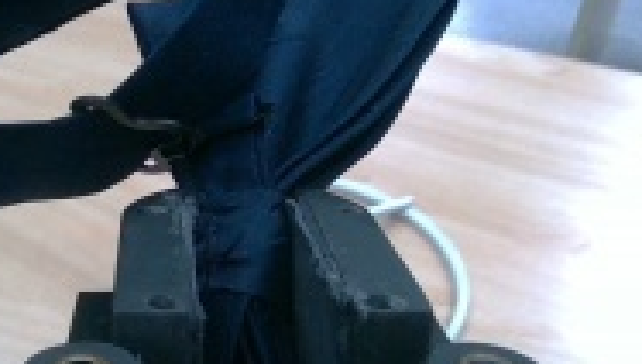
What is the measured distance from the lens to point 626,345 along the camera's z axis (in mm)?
315

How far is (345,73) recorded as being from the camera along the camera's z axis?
122 millimetres

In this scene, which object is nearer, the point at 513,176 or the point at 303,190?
the point at 303,190

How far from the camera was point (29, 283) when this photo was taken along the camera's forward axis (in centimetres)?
31.1

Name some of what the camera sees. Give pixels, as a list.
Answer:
- dark blue bow tie (262, 63)

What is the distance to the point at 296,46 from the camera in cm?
12.5

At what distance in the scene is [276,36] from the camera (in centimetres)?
12.7

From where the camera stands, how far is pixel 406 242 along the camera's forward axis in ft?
1.155

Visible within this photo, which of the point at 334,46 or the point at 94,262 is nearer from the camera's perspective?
the point at 334,46

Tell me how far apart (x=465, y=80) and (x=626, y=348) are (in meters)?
0.213

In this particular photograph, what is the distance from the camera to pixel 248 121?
118 millimetres

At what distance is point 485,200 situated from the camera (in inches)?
15.11

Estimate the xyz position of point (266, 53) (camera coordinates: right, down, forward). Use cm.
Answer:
(-1.0, -2.1, 12.6)

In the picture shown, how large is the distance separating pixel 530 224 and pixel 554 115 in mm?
107

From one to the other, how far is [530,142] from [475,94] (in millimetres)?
53

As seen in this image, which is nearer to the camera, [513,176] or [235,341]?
[235,341]

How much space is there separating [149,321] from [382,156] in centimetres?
34.1

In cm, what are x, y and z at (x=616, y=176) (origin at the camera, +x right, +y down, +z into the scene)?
(14.5, -0.2, 40.8)
